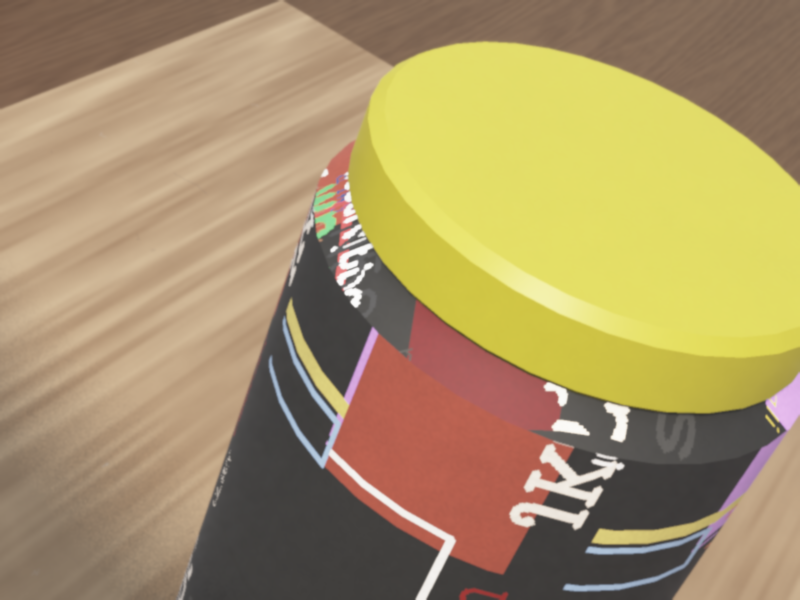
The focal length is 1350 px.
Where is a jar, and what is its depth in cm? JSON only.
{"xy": [514, 346], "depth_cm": 18.7}
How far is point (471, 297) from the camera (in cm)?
18.7
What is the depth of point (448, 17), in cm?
228.8
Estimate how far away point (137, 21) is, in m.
1.942
